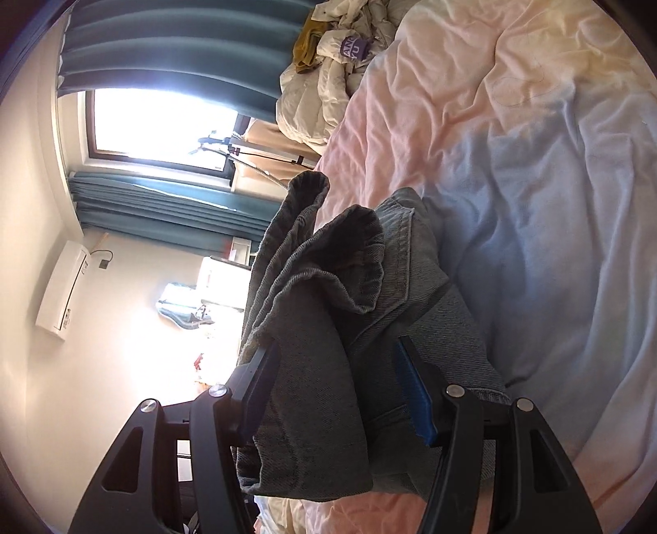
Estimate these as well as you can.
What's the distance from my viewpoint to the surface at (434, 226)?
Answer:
About 21.0 centimetres.
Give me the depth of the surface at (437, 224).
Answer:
About 20.7 centimetres.
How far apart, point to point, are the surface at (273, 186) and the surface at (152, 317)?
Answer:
About 136.2 centimetres.
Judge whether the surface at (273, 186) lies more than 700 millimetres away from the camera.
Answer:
Yes.
